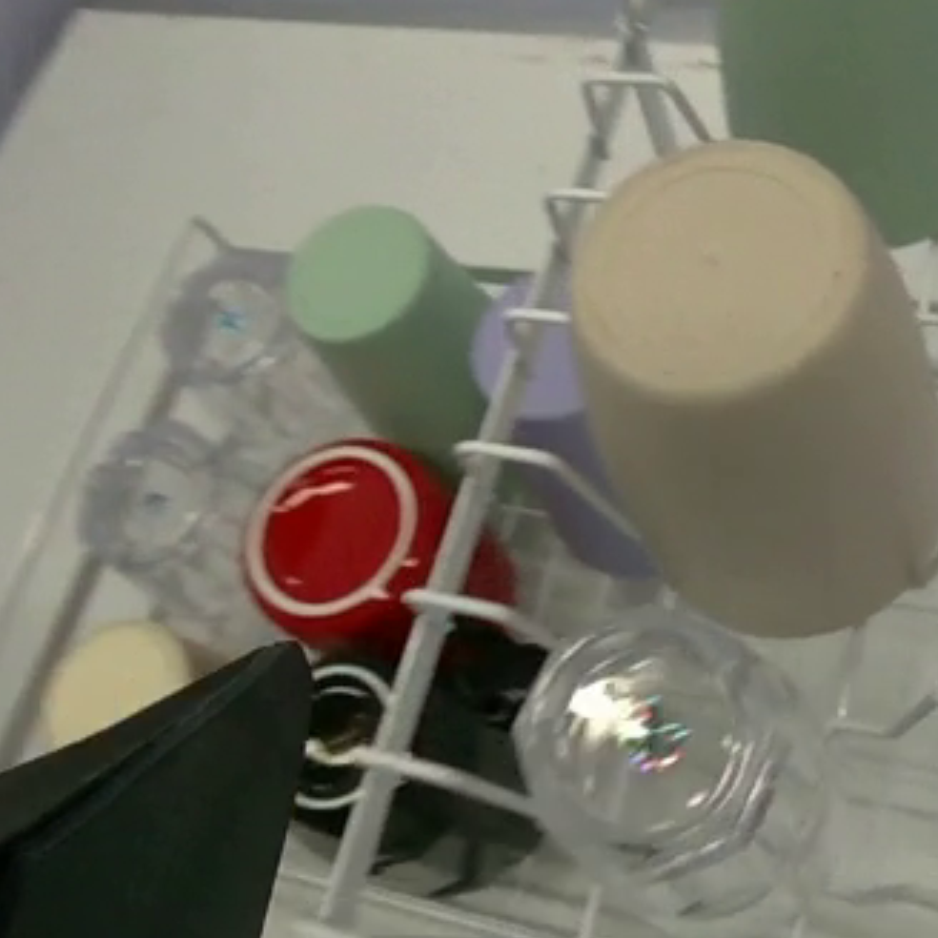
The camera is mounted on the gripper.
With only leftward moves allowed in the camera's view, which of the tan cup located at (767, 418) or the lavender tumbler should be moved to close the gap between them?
the tan cup

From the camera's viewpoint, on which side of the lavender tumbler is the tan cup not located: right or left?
left

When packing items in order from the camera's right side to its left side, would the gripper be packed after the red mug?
no

